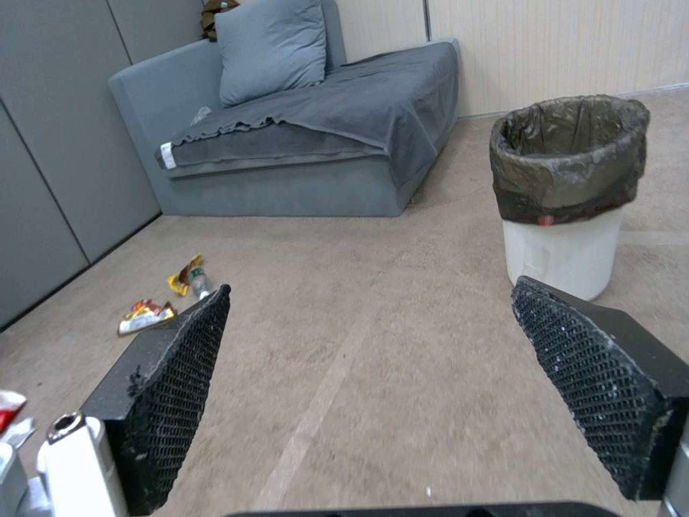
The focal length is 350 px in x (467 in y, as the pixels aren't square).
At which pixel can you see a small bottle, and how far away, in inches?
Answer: column 201, row 283, 42.6 inches
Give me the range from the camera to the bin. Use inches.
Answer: approx. 22.7 inches
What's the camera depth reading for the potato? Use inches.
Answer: can't see any potato
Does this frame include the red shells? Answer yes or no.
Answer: no
